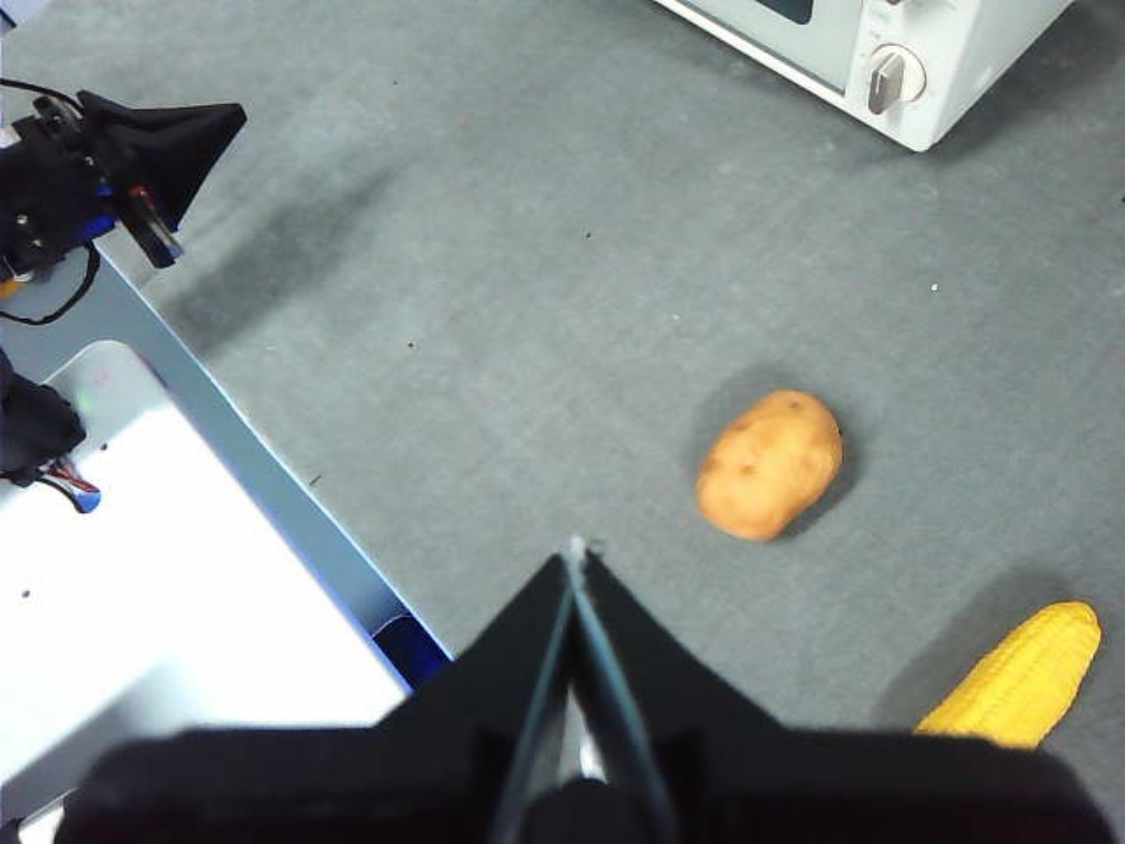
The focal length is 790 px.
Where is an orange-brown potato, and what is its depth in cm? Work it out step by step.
Pixel: (776, 458)
Edge pixels: (711, 523), (827, 408)
Apparent span = sqrt((827 - 711)^2 + (523 - 408)^2) = 163 px
Physical span: about 9.0 cm
Depth = focal length * physical span / apparent span = 790 * 9.0 / 163 = 43.6 cm
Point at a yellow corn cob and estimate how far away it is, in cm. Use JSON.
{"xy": [1022, 690], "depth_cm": 37.5}
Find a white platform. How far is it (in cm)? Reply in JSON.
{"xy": [169, 614], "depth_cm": 49.3}
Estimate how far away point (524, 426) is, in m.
0.507
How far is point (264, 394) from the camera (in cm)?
54.2
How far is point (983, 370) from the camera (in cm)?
47.7
